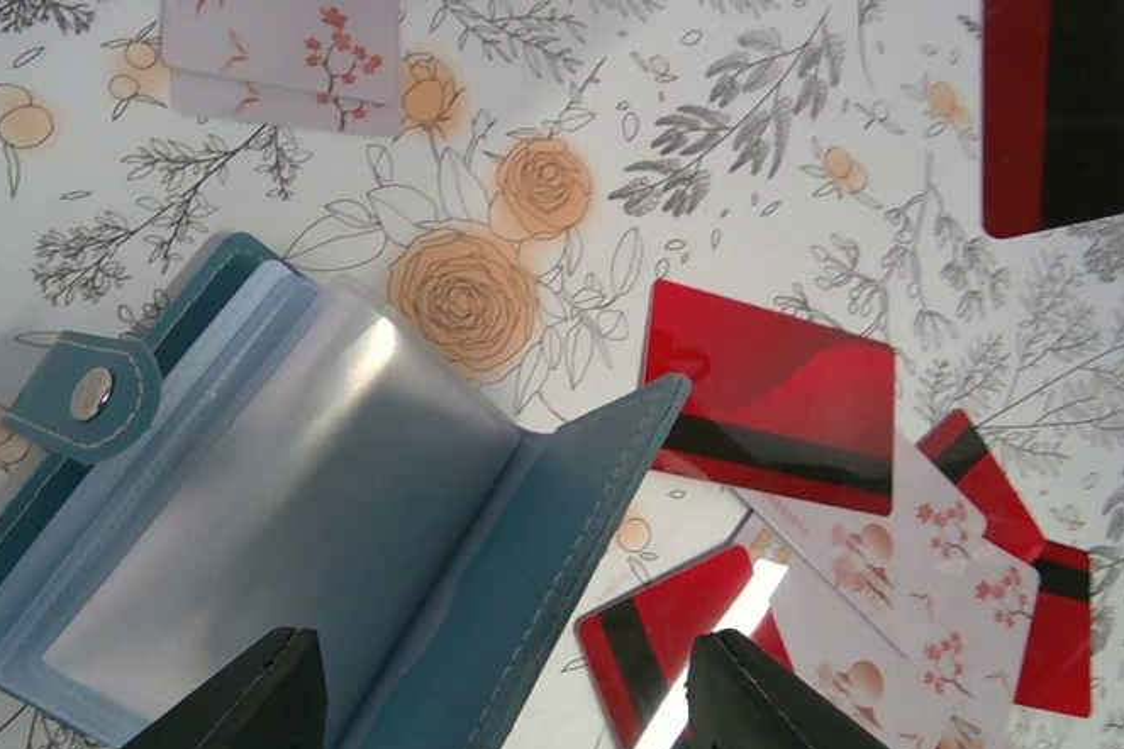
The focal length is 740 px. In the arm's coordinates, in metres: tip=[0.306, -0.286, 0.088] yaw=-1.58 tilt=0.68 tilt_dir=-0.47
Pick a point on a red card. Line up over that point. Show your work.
Red card: at (950, 444)
Spot straight below the gripper: (453, 637)
Gap right in the image ≈ 0.176 m
Gap up in the image ≈ 0.041 m
Image right, in the arm's axes = (cos(yaw), sin(yaw)) = (cos(-1.58), sin(-1.58)) = (-0.009, -1.000)
Image up, in the arm's axes = (-sin(yaw), cos(yaw)) = (1.000, -0.009)
Move = gap right × image right + gap up × image up = 0.176 × (-0.009, -1.000) + 0.041 × (1.000, -0.009) = (0.039, -0.176) m
Goal = tip + move = (0.306, -0.286) + (0.039, -0.176) = (0.345, -0.462) m
Distance to move = √(0.039² + (-0.176)²) = 0.180 m
Lined up before the move (within 0.02 m)? 0.180 ≥ 0.02, so no
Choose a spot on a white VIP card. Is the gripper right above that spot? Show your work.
White VIP card: at (890, 560)
Spot straight below the gripper: (453, 637)
Gap right in the image ≈ 0.146 m
Gap up in the image ≈ 0.006 m
Image right, in the arm's axes = (cos(yaw), sin(yaw)) = (cos(-1.58), sin(-1.58)) = (-0.009, -1.000)
Image up, in the arm's axes = (-sin(yaw), cos(yaw)) = (1.000, -0.009)
Move = gap right × image right + gap up × image up = 0.146 × (-0.009, -1.000) + 0.006 × (1.000, -0.009) = (0.005, -0.146) m
Goal = tip + move = (0.306, -0.286) + (0.005, -0.146) = (0.311, -0.432) m
Distance to move = √(0.005² + (-0.146)²) = 0.146 m
Lined up (within 0.02 m)? 0.146 ≥ 0.02, so no
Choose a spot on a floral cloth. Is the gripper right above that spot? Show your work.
Floral cloth: at (724, 144)
Spot straight below the gripper: (453, 637)
Gap right in the image ≈ 0.098 m
Gap up in the image ≈ 0.130 m
Image right, in the arm's axes = (cos(yaw), sin(yaw)) = (cos(-1.58), sin(-1.58)) = (-0.009, -1.000)
Image up, in the arm's axes = (-sin(yaw), cos(yaw)) = (1.000, -0.009)
Move = gap right × image right + gap up × image up = 0.098 × (-0.009, -1.000) + 0.130 × (1.000, -0.009) = (0.129, -0.099) m
Goal = tip + move = (0.306, -0.286) + (0.129, -0.099) = (0.435, -0.385) m
Distance to move = √(0.129² + (-0.099)²) = 0.163 m
Lined up (within 0.02 m)? 0.163 ≥ 0.02, so no
